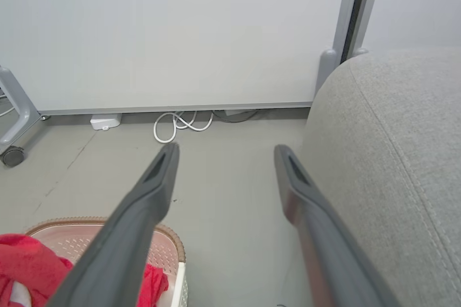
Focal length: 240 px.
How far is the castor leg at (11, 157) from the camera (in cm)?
68.0
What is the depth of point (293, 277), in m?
0.444
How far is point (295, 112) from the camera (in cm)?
82.9
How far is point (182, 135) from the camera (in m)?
0.776
